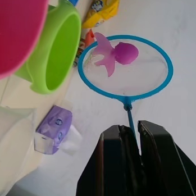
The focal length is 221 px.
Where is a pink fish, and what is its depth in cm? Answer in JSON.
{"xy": [118, 54], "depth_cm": 17.6}
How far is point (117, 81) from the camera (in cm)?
17.1
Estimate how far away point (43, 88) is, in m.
0.26
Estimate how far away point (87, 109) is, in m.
0.69
